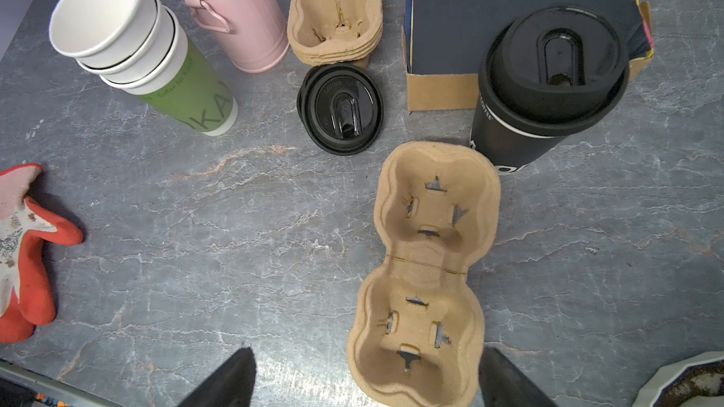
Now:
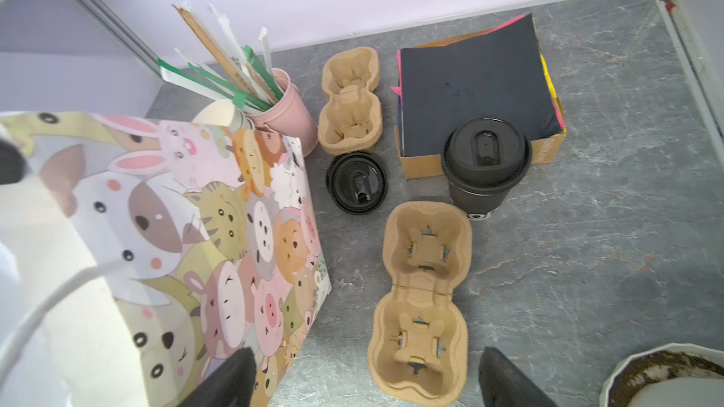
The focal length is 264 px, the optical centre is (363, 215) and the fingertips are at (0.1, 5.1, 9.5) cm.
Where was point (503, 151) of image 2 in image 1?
[589, 65]
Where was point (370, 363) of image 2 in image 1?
[350, 356]
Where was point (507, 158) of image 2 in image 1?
[596, 77]
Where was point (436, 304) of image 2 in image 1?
[444, 284]
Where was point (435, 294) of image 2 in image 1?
[444, 272]
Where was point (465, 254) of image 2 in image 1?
[489, 221]
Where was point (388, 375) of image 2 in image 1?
[372, 372]
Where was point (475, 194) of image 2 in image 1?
[524, 135]
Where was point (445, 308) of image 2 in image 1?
[456, 291]
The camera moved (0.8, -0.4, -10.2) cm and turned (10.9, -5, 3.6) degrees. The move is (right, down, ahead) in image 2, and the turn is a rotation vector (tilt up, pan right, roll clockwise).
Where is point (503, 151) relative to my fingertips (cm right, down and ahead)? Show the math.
In image 1: (589, 65)
Lens distortion: small
Without the rotation = (589, 65) rotated by (-10.9, 5, -3.6) degrees = (600, 103)
Parallax in x = 600 - 503 = 97 px
Pixels from centre = 600 - 363 = 237 px
Depth = (focal length * move right - pixels from centre * move ahead) / parallax = (264 * 0.8 - 237 * (-10.2)) / 97 = (211.2 - (-2417.4)) / 97 = 2628.6 / 97 = 27.1 cm
Right of the camera ≈ 14.4 cm
Down from the camera ≈ -6.1 cm
Offset = (right, down, depth) - fingertips = (14.4, -6.1, 27.1) - (0.1, 5.1, 9.5) = (14.3, -11.2, 17.6) cm
Between the fingers? no
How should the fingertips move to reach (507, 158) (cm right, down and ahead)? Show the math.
In image 1: (596, 77)
Lens distortion: small
Without the rotation = (596, 77) rotated by (-10.9, 5, -3.6) degrees = (610, 113)
Parallax in x = 610 - 507 = 103 px
Pixels from centre = 610 - 363 = 247 px
Depth = (focal length * move right - pixels from centre * move ahead) / parallax = (264 * 0.8 - 247 * (-10.2)) / 103 = (211.2 - (-2519.4)) / 103 = 2730.6 / 103 = 26.5 cm
Right of the camera ≈ 14.5 cm
Down from the camera ≈ -5.3 cm
Offset = (right, down, depth) - fingertips = (14.5, -5.3, 26.5) - (0.1, 5.1, 9.5) = (14.4, -10.4, 17.0) cm
Between the fingers? no
